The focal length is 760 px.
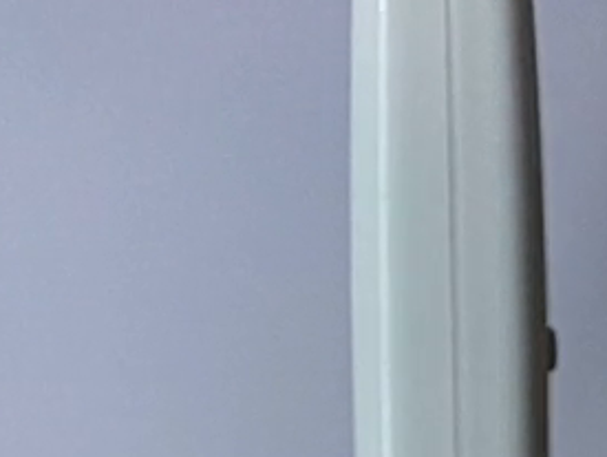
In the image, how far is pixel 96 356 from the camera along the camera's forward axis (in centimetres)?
58.2

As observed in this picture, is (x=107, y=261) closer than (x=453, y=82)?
No

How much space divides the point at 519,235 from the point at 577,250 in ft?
1.671

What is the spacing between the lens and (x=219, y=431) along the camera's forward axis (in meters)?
0.554

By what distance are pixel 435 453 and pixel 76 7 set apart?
669 mm

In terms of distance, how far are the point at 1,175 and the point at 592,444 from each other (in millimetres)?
529

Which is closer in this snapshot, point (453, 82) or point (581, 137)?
point (453, 82)

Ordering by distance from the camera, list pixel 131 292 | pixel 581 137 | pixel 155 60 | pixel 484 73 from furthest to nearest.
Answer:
pixel 155 60
pixel 131 292
pixel 581 137
pixel 484 73

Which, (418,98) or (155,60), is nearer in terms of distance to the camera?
(418,98)

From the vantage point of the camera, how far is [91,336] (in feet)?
1.922

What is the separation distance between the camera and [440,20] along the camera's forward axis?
0.063 meters

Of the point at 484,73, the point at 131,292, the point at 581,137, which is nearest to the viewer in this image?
the point at 484,73

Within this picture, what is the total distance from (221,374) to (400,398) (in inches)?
20.37

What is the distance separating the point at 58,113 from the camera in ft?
2.069

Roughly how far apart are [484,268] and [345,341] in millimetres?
499

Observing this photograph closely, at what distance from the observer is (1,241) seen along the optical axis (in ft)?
2.019

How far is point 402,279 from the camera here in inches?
2.36

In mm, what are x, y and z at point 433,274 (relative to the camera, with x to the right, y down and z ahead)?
(10, 4, 60)

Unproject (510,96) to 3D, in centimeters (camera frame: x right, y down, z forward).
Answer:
(1.7, -1.1, 6.1)

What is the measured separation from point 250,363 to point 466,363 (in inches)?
20.19

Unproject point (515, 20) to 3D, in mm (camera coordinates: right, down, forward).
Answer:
(18, -19, 63)

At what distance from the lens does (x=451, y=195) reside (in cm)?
6.0

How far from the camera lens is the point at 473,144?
0.061 m
